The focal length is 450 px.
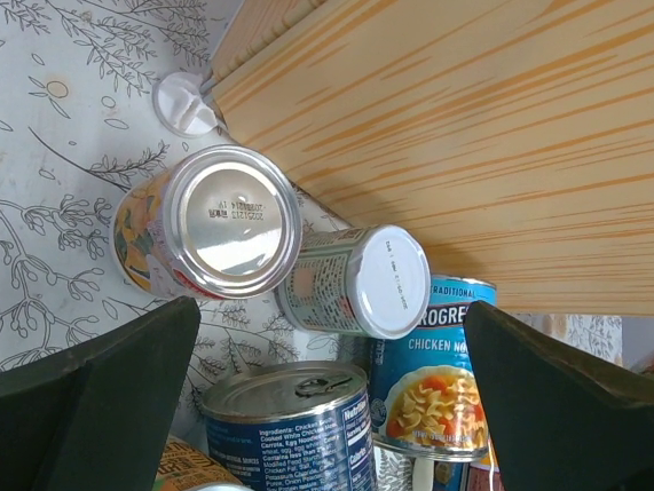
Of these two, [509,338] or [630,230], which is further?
[630,230]

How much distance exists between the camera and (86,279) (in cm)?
21.3

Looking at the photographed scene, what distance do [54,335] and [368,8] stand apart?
19.2 centimetres

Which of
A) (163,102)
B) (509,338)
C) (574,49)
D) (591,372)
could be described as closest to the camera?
(591,372)

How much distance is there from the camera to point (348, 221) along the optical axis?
1.048ft

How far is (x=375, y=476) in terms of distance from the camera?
0.721 ft

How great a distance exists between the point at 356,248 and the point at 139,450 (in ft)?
0.495

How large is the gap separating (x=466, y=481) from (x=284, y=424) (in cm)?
20.8

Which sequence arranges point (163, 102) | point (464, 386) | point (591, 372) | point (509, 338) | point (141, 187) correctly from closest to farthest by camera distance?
point (591, 372) < point (509, 338) < point (141, 187) < point (163, 102) < point (464, 386)

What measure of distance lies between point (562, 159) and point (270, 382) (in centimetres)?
18.3

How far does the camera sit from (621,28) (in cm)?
13.4

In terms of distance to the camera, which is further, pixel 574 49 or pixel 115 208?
pixel 115 208

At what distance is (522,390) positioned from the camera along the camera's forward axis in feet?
0.328

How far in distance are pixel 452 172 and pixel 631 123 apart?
0.081 meters

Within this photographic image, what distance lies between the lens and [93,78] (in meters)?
0.223

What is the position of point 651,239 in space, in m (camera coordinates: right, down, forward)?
(0.168, -0.003, 0.224)

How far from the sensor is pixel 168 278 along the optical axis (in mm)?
186

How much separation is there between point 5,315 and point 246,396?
0.113 meters

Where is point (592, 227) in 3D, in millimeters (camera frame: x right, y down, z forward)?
(141, -10, 231)

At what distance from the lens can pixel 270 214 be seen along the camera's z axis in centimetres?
19.4

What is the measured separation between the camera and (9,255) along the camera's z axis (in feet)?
0.639

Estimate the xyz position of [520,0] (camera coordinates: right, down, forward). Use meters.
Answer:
(0.060, -0.076, 0.136)

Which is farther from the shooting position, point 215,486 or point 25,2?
point 25,2
